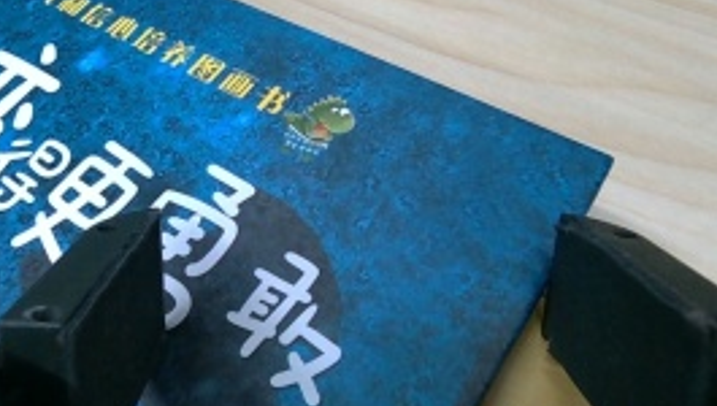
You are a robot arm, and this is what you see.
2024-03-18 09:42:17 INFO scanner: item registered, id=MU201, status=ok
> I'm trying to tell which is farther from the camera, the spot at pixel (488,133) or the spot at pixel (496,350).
spot at pixel (488,133)
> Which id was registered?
The registered id was MU201.
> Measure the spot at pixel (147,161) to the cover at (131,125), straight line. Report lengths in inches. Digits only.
0.5
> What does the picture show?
A blue book with Chinese writing on its cover lies on a pale wood-grain surface, with black gripper jaws on both sides of the view.
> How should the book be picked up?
Grip it firmly by an edge so that it doesn't slip or bend.
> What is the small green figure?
A cartoon dinosaur
